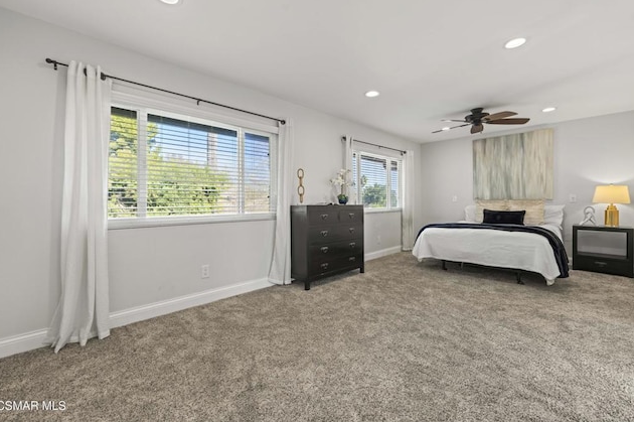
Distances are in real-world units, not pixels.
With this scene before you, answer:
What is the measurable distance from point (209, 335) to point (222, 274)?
0.99m

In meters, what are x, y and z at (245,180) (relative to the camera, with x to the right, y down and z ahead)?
(-0.88, -0.37, 3.50)

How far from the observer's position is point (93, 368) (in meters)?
1.84

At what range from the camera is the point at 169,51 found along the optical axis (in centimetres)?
259

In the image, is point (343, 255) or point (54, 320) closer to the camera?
point (54, 320)

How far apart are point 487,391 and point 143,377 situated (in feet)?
6.60

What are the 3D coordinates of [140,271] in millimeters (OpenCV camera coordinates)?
(-1626, 557, 2627)

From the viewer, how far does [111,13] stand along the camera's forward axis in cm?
207

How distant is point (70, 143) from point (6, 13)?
0.96 meters

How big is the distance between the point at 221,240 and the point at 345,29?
2.40 metres

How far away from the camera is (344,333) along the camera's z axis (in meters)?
2.30

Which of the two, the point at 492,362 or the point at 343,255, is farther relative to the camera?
the point at 343,255

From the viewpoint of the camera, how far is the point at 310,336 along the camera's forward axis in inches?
88.5

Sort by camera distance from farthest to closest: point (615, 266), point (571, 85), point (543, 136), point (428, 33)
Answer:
1. point (543, 136)
2. point (615, 266)
3. point (571, 85)
4. point (428, 33)

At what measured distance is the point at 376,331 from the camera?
2333mm

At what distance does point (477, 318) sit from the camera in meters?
2.58

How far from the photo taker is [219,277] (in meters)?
3.20

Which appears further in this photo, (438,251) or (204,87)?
(438,251)

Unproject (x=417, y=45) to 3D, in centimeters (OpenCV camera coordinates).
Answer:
(88, -144, 249)

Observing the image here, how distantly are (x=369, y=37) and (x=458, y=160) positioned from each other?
4.58m

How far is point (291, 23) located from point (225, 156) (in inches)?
64.5

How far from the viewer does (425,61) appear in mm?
2777

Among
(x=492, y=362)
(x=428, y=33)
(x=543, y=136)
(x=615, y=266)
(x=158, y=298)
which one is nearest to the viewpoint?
(x=492, y=362)
